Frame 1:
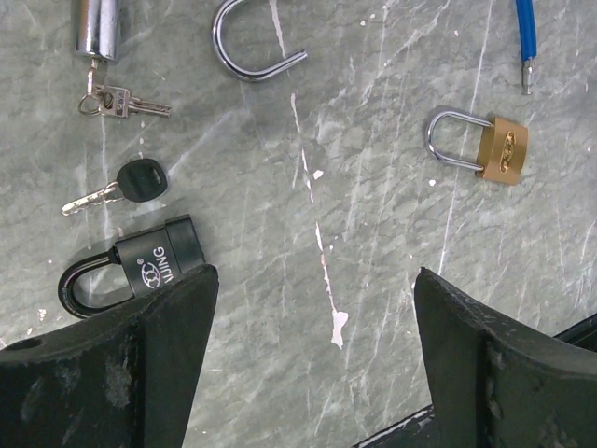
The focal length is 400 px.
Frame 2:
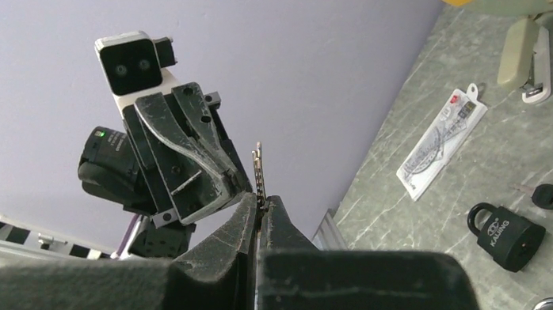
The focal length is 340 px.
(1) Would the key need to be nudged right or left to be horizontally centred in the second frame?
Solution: left
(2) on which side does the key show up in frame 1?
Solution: left
